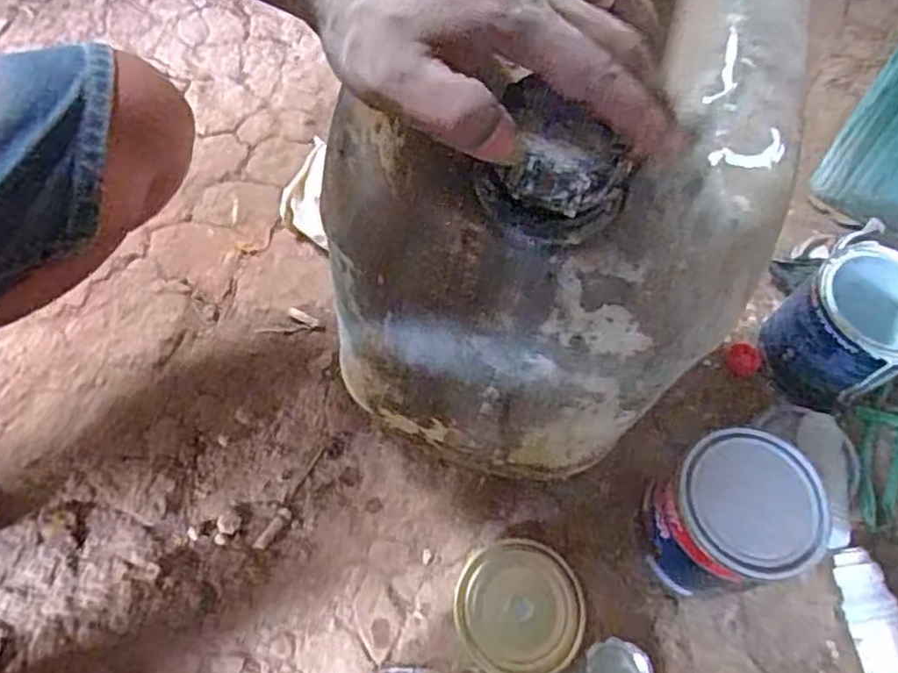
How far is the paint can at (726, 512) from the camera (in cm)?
54.8
